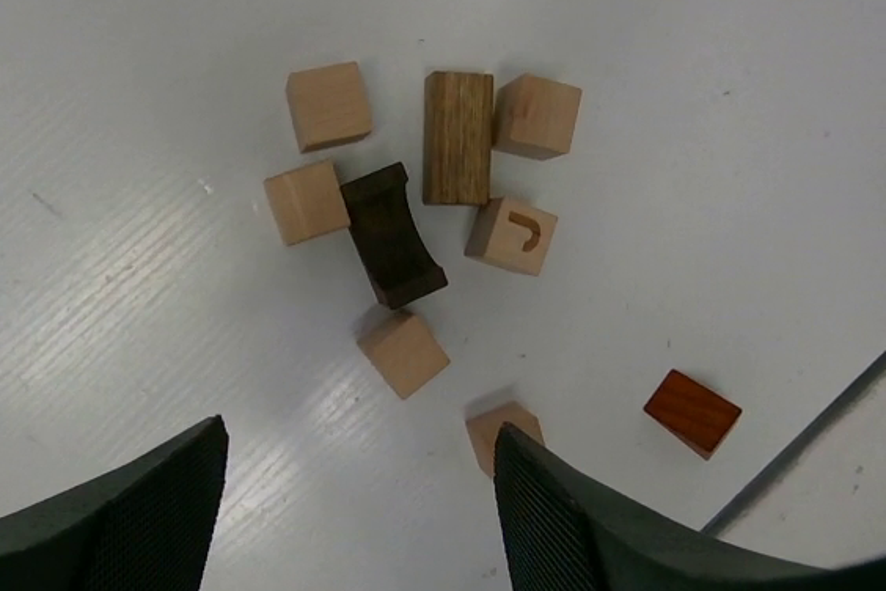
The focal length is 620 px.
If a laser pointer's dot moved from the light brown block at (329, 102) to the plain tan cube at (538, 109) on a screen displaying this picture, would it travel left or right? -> right
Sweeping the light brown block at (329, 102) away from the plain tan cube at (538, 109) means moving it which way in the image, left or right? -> left
